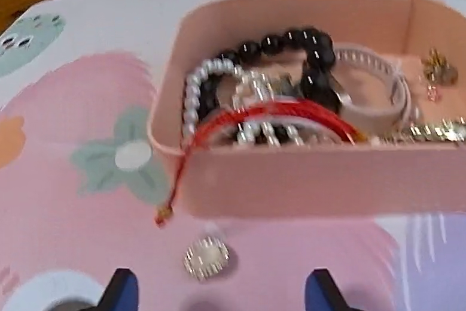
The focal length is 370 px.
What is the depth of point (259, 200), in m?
0.152
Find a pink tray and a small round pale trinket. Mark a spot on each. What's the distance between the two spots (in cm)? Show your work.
Pink tray: pixel (344, 180), depth ≈ 13.7 cm
Small round pale trinket: pixel (208, 255), depth ≈ 15.5 cm
Offset in the image plane ≈ 6.3 cm
Depth offset = 15.5 - 13.7 = 1.8 cm
Total distance = sqrt(offset in the image plane^2 + depth offset^2) = sqrt(6.3^2 + 1.8^2) = 6.6 cm
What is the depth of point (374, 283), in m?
0.138
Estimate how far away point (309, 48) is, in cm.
18.0
